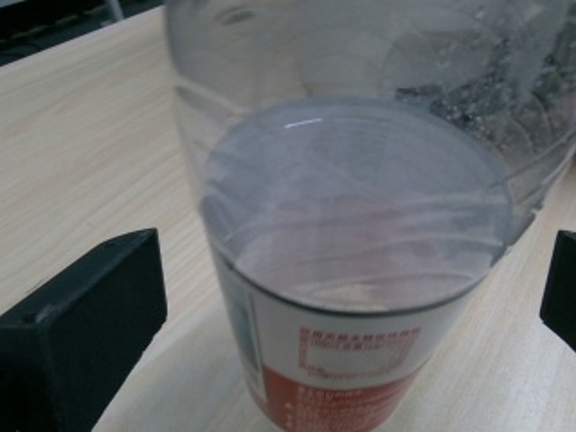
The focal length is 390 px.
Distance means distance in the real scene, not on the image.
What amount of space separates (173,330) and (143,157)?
0.144m

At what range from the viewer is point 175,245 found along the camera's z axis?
0.235m

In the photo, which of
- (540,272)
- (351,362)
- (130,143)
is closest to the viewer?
(351,362)

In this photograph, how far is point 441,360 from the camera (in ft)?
0.589

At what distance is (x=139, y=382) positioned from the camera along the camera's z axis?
18.3cm

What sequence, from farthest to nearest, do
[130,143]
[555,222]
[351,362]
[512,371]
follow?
[130,143]
[555,222]
[512,371]
[351,362]

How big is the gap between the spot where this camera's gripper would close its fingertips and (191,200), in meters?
0.168

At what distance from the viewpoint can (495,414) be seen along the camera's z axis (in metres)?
0.162

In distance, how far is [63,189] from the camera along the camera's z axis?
27.2cm

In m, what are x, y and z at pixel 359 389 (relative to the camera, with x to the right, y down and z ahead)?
(0.017, 0.042, 0.092)

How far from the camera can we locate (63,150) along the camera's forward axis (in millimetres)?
301

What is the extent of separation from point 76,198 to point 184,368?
0.476 ft

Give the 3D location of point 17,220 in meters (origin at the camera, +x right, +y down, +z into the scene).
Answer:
(-0.167, 0.003, 0.255)

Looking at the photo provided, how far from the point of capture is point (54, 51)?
1.336 feet

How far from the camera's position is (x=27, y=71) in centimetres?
38.3

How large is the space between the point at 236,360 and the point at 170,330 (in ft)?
0.126

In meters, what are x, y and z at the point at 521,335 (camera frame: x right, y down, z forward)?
(0.116, 0.060, 0.184)

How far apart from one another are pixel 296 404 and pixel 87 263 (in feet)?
0.216

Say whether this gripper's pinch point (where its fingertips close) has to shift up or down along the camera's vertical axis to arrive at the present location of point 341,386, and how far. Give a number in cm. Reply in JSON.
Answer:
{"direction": "down", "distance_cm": 3.2}

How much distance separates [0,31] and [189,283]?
7.971 feet

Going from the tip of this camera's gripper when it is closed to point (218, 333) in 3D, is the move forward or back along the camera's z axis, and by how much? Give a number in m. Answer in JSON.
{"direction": "forward", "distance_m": 0.084}

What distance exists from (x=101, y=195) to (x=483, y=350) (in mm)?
245

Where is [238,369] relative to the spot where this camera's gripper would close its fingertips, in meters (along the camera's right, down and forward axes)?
(-0.041, 0.064, 0.071)

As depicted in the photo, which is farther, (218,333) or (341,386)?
(218,333)

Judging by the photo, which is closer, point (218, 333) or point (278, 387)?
point (278, 387)

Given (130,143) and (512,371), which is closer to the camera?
(512,371)

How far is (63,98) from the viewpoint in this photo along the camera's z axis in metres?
0.349
